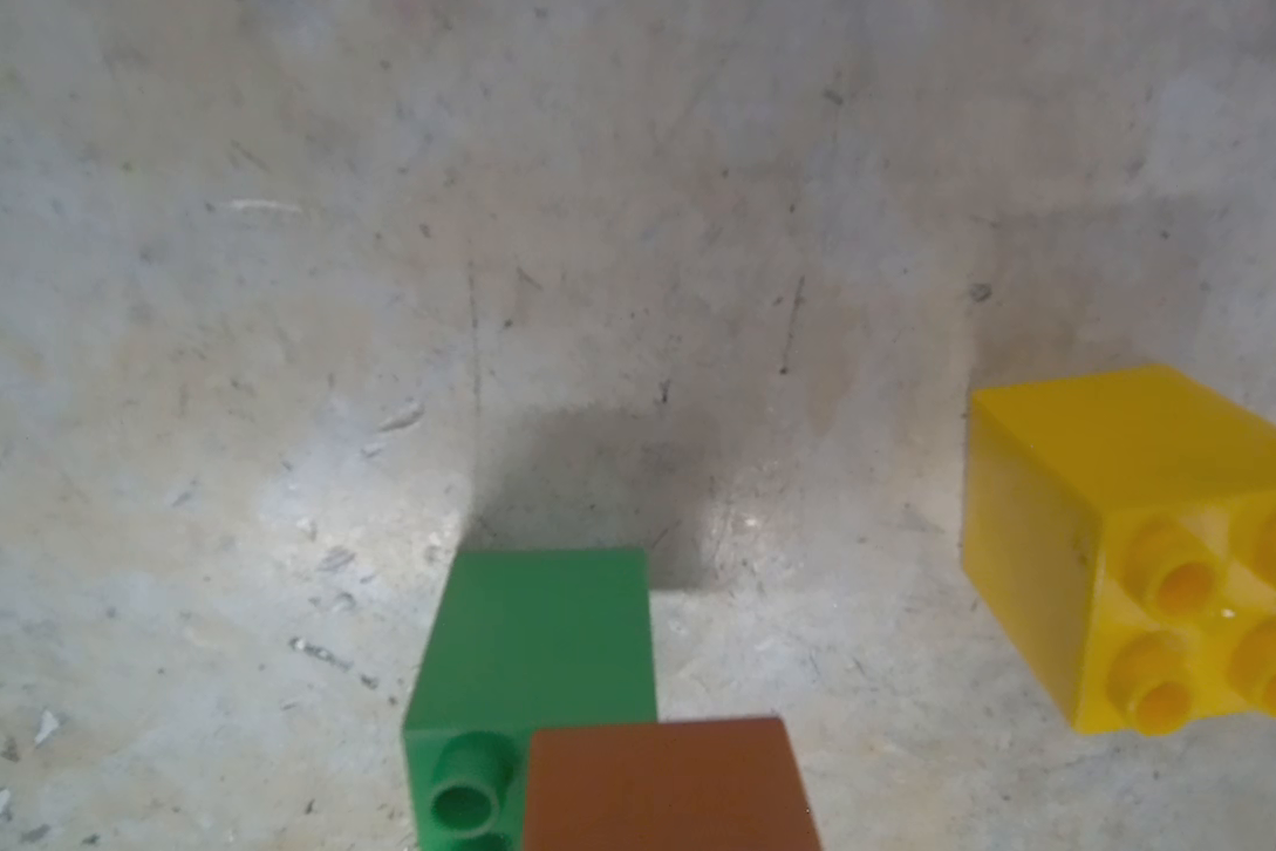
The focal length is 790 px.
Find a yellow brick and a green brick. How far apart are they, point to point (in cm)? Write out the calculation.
Yellow brick: pixel (1155, 521), depth ≈ 9.4 cm
Green brick: pixel (539, 647), depth ≈ 10.9 cm
Difference across the image ≈ 7.8 cm
Depth difference = 10.9 - 9.4 = 1.5 cm
Straight-line distance = √(difference across the image² + depth difference²) = √(7.8² + 1.5²) = 7.9 cm
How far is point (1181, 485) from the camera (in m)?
0.10
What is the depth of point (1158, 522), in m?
0.09
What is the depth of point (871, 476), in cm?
13.0
